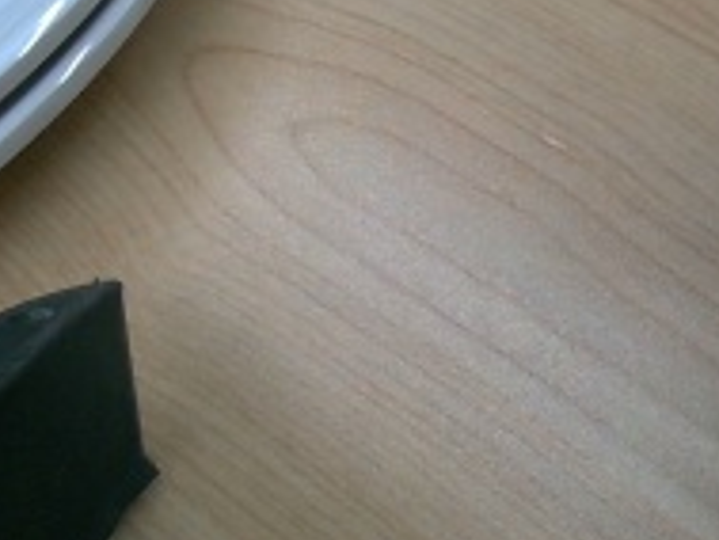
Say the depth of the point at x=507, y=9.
12.5 cm.
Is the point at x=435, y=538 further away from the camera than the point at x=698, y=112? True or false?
False.
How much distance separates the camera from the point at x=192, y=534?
9.6 cm.
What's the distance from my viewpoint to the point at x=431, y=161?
11.4 cm.
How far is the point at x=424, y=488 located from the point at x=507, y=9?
7.3 cm.
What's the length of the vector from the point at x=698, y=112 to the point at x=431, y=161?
3.9 cm.
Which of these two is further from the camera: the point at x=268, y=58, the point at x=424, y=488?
The point at x=268, y=58.
